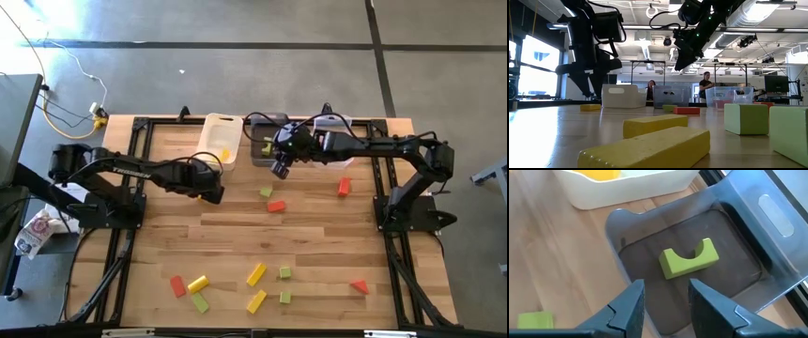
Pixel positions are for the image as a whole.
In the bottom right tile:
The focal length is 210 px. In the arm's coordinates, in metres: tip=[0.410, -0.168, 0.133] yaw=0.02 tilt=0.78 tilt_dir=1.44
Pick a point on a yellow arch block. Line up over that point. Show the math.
Yellow arch block: pixel (596, 170)
Where the gripper would land: (640, 317)
Gap right in the image ≈ -0.064 m
Gap up in the image ≈ 0.181 m
Image right, in the arm's axes = (cos(yaw), sin(yaw)) = (cos(0.02), sin(0.02)) = (1.000, 0.020)
Image up, in the arm's axes = (-sin(yaw), cos(yaw)) = (-0.020, 1.000)
Move = gap right * image right + gap up * image up = -0.064 * (1.000, 0.020) + 0.181 * (-0.020, 1.000) = (-0.068, 0.180) m
Target = tip + move = (0.410, -0.168) + (-0.068, 0.180) = (0.342, 0.012) m
Distance to move = sqrt((-0.068)^2 + 0.180^2) = 0.192 m
Lined up to begin with (within 0.02 m)? 0.192 >= 0.02, so no
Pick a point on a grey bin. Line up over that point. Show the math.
Grey bin: pixel (772, 245)
Where the gripper would land: (640, 317)
Gap right in the image ≈ 0.163 m
Gap up in the image ≈ 0.087 m
Image right, in the arm's axes = (cos(yaw), sin(yaw)) = (cos(0.02), sin(0.02)) = (1.000, 0.020)
Image up, in the arm's axes = (-sin(yaw), cos(yaw)) = (-0.020, 1.000)
Move = gap right * image right + gap up * image up = 0.163 * (1.000, 0.020) + 0.087 * (-0.020, 1.000) = (0.161, 0.090) m
Target = tip + move = (0.410, -0.168) + (0.161, 0.090) = (0.571, -0.078) m
Distance to move = sqrt(0.161^2 + 0.090^2) = 0.184 m
Lined up to begin with (within 0.02 m)? 0.184 >= 0.02, so no
